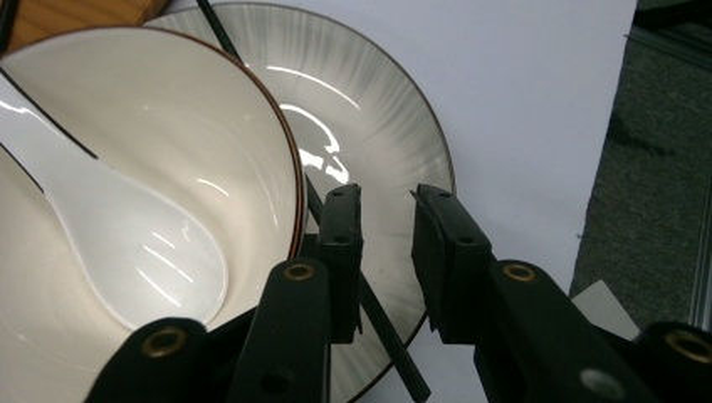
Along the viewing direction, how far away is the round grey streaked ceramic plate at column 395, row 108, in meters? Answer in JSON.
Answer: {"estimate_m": 0.159}
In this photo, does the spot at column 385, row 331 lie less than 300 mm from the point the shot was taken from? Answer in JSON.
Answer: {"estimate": true}
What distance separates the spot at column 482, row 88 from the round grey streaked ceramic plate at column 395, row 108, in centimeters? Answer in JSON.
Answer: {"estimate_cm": 6.1}
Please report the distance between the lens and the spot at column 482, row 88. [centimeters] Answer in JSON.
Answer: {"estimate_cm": 19.0}
